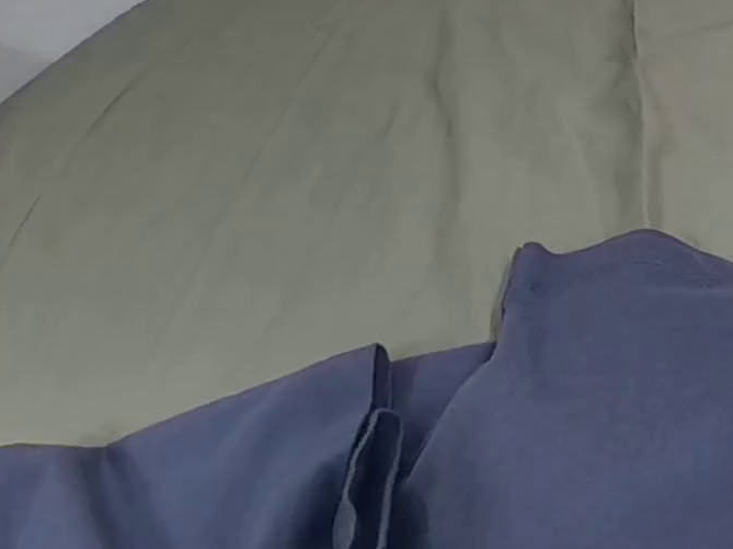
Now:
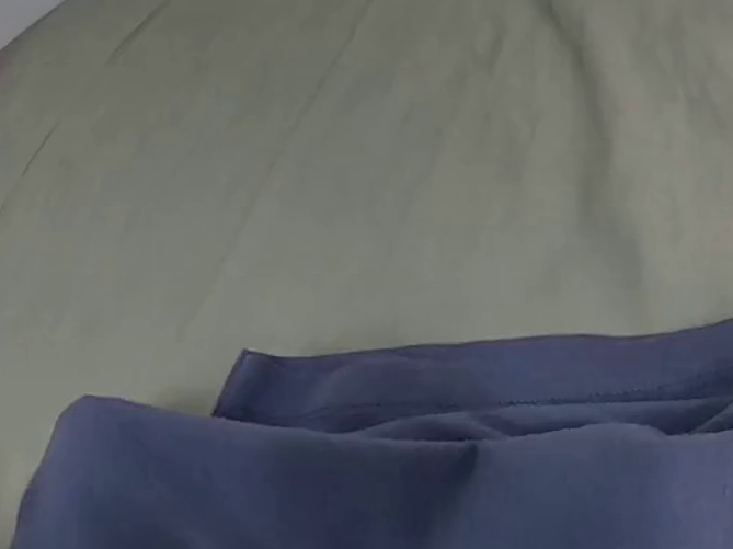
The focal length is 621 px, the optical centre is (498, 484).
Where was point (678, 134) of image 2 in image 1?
[516, 186]
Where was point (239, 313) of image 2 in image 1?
[178, 363]
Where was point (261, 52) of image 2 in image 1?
[210, 131]
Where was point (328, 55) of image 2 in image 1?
[261, 134]
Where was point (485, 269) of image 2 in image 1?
[359, 307]
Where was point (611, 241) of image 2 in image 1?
[451, 279]
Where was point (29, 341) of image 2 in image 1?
[23, 379]
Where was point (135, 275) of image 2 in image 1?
[108, 324]
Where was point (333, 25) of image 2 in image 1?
[268, 106]
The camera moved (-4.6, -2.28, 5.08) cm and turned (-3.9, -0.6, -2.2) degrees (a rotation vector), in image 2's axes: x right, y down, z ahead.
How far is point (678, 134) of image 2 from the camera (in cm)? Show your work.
Same point in image 1: (516, 186)
Lens distortion: too large to triangulate
Depth ≈ 18.5 cm
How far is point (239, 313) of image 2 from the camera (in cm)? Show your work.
Same point in image 1: (178, 363)
Lens distortion: too large to triangulate
Depth ≈ 20.2 cm
